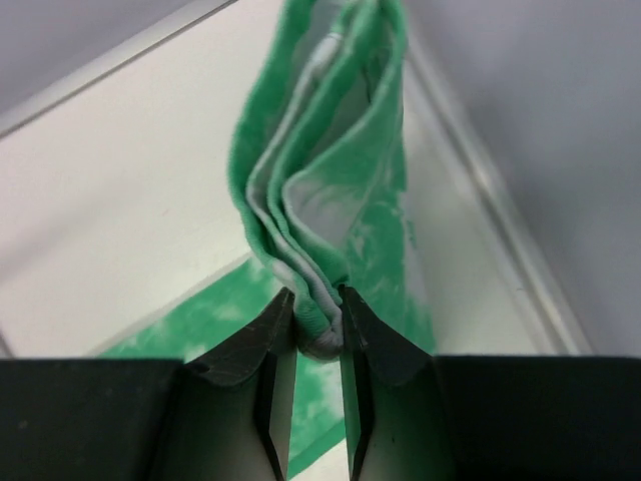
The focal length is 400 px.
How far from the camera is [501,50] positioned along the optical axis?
0.325m

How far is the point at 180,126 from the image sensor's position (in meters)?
0.418

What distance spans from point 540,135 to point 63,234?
0.486 meters

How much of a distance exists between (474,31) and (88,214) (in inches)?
16.85

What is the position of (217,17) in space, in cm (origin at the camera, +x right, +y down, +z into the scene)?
(-10.5, -23.5, 41.6)

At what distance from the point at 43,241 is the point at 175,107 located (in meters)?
0.212

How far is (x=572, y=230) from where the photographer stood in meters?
0.331

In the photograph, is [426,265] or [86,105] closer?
[426,265]

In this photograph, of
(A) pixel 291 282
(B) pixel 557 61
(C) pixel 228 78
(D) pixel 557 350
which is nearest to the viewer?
(A) pixel 291 282

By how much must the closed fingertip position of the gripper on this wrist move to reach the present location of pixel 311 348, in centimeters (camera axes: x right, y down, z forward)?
(-0.2, 1.2, -3.0)

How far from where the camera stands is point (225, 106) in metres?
0.412

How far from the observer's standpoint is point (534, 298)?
1.230 feet

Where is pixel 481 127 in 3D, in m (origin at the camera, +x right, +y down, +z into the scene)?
(0.159, -0.108, 0.380)

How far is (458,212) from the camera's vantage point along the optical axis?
38.1 centimetres

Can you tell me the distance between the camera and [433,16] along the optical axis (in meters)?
0.376

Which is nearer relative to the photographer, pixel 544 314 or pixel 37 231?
pixel 544 314

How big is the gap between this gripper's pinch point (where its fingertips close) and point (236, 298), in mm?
264

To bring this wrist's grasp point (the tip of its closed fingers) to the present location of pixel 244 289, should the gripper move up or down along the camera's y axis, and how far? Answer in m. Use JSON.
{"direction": "down", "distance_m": 0.030}

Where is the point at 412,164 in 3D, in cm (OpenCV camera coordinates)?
(9.3, -7.2, 38.6)

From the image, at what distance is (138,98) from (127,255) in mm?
170

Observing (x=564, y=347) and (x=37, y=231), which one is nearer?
(x=564, y=347)

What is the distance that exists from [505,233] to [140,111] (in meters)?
0.400

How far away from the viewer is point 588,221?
1.019 feet

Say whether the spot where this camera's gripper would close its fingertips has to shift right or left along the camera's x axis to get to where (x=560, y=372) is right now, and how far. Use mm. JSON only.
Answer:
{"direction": "right", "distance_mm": 20}

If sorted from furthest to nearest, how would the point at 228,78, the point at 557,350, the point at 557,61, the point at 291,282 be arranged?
the point at 228,78, the point at 557,350, the point at 557,61, the point at 291,282

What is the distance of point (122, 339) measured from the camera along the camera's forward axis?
42.2 centimetres

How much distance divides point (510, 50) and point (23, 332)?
0.565 meters
